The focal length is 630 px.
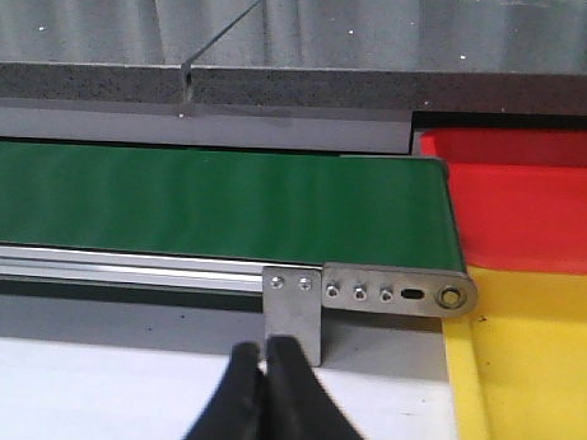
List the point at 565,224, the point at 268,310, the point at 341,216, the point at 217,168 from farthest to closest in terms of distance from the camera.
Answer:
1. the point at 565,224
2. the point at 217,168
3. the point at 341,216
4. the point at 268,310

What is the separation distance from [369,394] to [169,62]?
0.407 metres

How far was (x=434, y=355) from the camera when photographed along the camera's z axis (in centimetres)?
38.1

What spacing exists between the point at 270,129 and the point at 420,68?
0.160 metres

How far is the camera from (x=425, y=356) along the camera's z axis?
1.247 ft

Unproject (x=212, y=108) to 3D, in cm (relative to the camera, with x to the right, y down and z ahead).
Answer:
(-8.4, -11.5, 64.2)

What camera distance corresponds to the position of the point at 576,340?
15.42 inches

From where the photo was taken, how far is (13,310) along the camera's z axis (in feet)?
1.383

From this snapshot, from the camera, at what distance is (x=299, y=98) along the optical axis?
612mm

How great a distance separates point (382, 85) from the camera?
0.595 metres

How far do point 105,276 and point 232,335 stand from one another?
9.0cm

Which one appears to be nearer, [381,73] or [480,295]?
[480,295]

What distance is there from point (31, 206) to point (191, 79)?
261 millimetres

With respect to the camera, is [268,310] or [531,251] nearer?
[268,310]

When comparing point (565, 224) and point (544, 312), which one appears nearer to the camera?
point (544, 312)

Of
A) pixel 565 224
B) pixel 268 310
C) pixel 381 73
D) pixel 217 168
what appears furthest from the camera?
pixel 381 73

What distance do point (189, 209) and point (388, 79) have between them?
0.904 ft

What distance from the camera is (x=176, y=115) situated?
65.2cm

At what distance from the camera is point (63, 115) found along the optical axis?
2.186 ft

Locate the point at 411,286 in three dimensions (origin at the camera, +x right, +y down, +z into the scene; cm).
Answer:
(6.2, 3.5, 33.6)

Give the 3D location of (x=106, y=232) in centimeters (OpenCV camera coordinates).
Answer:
(-11.3, 0.7, 37.4)

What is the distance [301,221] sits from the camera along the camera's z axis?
384mm

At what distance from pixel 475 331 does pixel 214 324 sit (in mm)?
165
